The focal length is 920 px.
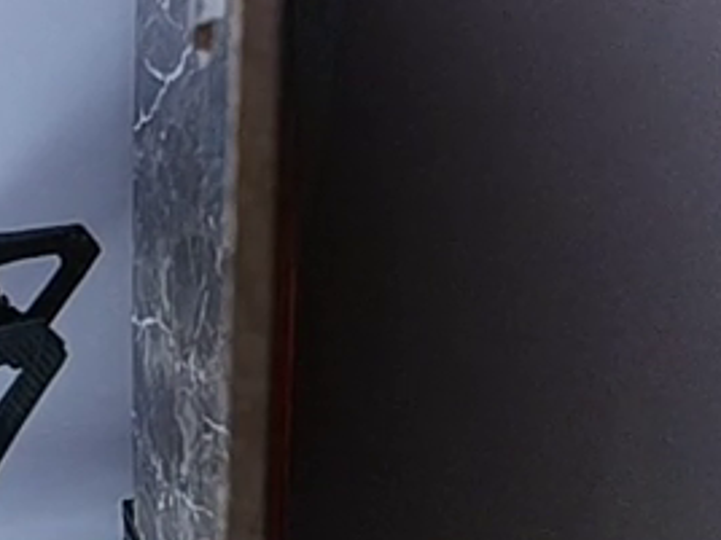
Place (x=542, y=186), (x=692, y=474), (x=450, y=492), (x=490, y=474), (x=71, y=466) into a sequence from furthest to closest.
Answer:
(x=71, y=466)
(x=450, y=492)
(x=490, y=474)
(x=542, y=186)
(x=692, y=474)

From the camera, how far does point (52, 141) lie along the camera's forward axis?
2.486ft

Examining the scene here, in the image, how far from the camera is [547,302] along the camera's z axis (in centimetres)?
21.5

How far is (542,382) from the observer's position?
0.216m

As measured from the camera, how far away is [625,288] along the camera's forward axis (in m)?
0.188

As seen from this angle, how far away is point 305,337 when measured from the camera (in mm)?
370

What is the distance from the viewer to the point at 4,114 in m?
0.740

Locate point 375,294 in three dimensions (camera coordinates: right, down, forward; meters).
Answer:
(0.005, 0.008, 0.307)

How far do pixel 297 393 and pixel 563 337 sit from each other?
0.190m

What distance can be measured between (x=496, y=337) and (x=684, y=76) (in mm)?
91

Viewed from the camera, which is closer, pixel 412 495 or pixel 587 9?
pixel 587 9

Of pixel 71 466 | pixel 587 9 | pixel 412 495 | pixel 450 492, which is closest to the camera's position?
pixel 587 9

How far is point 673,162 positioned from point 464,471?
4.48 inches

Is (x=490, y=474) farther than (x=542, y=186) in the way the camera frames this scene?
Yes

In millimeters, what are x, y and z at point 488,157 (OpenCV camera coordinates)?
(33, -29, 238)

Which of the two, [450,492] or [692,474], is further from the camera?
[450,492]

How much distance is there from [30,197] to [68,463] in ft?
0.801

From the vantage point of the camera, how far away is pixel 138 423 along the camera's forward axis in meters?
0.737

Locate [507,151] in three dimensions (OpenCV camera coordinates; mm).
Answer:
(37, -30, 230)

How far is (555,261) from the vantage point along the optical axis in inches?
8.29

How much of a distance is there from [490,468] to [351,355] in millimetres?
98

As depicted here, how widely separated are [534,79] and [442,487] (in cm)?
11.9

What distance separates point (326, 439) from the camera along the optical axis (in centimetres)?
34.9
